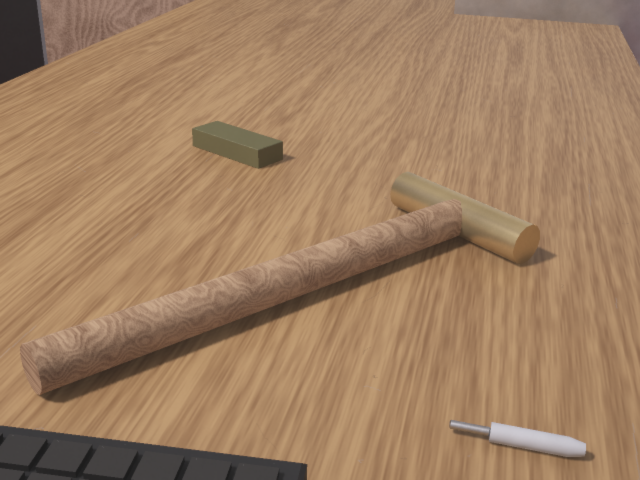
excess range of the hammer at (x=276, y=282) relative to the plug at (x=525, y=438) (cm) = 9
excess range of the block at (x=238, y=144) relative to the spot at pixel (x=215, y=255) (cm) = 14
excess range of the spot at pixel (x=279, y=1) relative to the spot at pixel (x=620, y=243) (cm) = 80
excess range of the spot at pixel (x=492, y=281) relative to the spot at pixel (x=87, y=444) (cm) = 17
excess range of the spot at pixel (x=466, y=137) relative to the spot at pixel (x=45, y=444) (cm) = 41
